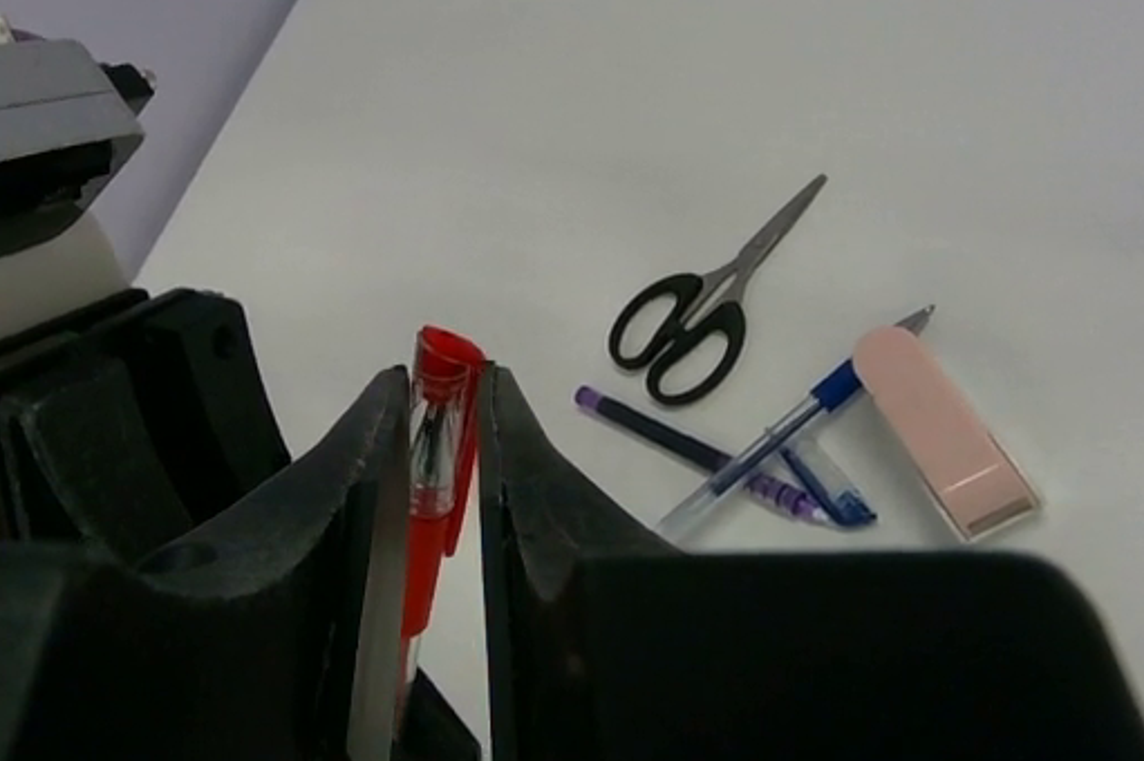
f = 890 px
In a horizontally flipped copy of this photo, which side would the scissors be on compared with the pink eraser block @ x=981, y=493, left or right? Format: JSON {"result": "right"}
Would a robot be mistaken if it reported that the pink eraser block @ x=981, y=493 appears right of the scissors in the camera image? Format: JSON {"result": "no"}
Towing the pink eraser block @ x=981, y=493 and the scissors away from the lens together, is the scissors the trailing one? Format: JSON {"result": "no"}
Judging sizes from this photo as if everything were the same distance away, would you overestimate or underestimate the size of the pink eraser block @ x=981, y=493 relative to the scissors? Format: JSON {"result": "overestimate"}
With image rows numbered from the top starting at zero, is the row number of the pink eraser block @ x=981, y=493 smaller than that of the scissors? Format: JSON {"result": "no"}
